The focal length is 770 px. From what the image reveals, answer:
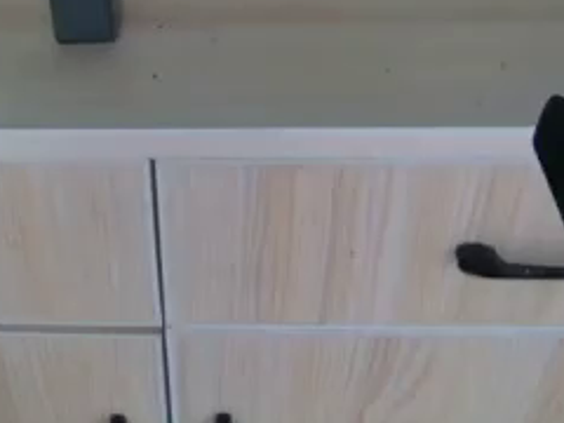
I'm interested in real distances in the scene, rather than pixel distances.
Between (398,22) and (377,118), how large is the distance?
0.10 meters

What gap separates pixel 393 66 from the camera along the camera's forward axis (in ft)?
1.43

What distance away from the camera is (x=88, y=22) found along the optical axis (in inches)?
16.43

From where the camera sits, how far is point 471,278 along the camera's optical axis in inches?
17.21

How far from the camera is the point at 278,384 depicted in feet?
1.60

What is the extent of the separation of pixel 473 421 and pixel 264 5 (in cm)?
31.2

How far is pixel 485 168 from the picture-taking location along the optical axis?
1.260 feet

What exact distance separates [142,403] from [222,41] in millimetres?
233

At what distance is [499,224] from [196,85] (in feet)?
0.57

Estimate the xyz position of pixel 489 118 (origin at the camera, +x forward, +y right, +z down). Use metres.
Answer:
(0.406, 0.105, -0.048)

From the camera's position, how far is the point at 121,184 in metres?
0.36

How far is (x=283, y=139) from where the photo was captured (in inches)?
14.70

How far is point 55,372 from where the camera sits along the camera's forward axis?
456 millimetres

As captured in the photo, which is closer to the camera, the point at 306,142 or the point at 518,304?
the point at 306,142

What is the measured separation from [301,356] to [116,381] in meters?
0.11

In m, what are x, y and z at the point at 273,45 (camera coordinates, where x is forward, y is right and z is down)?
(0.445, -0.006, -0.097)

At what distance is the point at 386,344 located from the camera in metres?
0.47

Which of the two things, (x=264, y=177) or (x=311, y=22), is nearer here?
(x=264, y=177)

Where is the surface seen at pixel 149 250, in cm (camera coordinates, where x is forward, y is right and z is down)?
(38.9, -6.9, 2.0)
